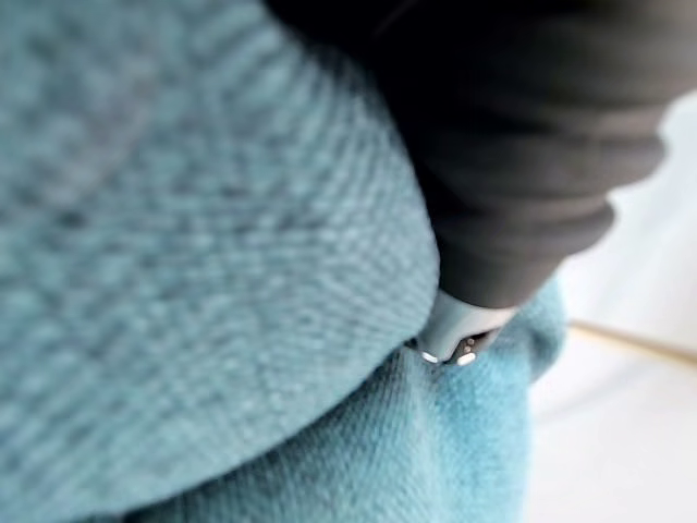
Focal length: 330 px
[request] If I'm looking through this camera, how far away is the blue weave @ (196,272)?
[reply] ~4.2 centimeters
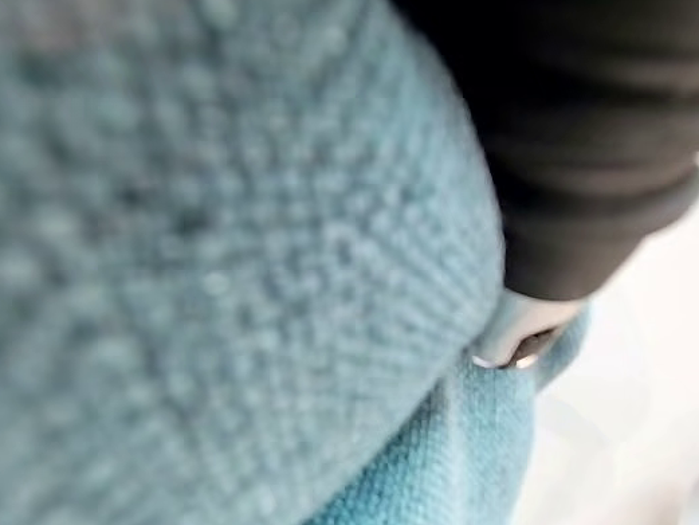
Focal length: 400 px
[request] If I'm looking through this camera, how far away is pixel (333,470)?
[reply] ~6.5 centimeters
